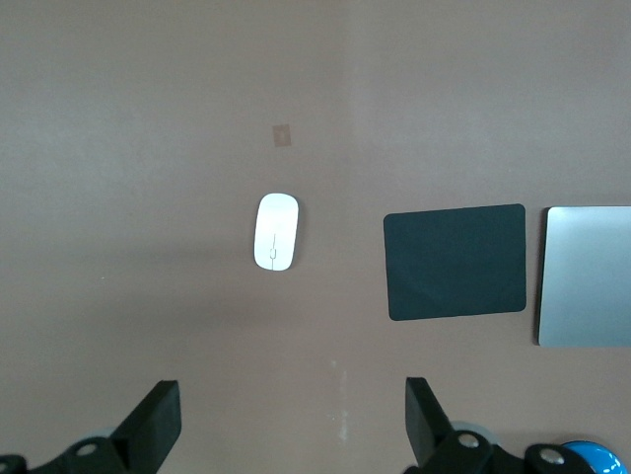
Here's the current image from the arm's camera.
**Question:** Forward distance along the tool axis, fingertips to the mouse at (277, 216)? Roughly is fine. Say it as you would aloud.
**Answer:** Thirty-nine centimetres

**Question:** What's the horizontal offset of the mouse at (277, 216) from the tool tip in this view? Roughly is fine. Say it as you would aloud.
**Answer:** Left: five centimetres

